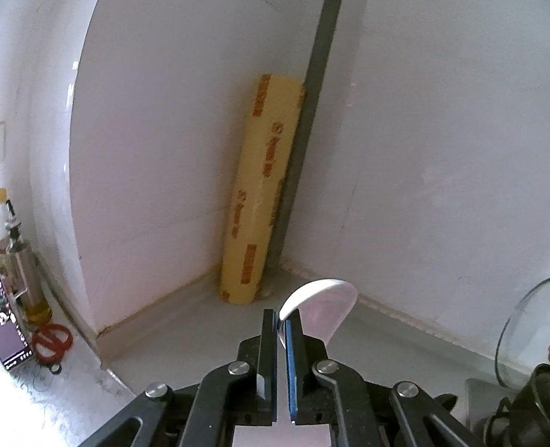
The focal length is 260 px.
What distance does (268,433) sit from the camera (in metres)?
0.28

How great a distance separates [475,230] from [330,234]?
32.2 cm

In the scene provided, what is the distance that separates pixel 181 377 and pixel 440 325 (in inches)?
21.96

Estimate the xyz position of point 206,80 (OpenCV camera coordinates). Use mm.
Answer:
(-102, -215, 342)

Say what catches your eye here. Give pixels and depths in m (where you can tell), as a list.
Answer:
- round glass lid [542, 331]
- grey countertop [193, 331]: 0.428 m

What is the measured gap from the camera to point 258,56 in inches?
16.25

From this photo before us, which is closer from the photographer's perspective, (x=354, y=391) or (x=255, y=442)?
(x=354, y=391)

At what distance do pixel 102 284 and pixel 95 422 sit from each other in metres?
0.20

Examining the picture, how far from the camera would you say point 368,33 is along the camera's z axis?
42.0 centimetres

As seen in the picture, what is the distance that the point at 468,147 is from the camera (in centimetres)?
39.5

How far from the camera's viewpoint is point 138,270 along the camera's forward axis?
1.198 feet

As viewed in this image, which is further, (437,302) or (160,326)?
(437,302)

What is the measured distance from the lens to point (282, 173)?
0.45 m

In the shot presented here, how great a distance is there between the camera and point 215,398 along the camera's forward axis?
57 millimetres

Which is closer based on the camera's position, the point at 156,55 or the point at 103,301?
the point at 156,55

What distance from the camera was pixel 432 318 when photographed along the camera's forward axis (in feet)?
1.64

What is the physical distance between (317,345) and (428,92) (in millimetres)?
522

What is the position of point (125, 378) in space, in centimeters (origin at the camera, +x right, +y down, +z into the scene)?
(-23.0, 22.7, 29.9)
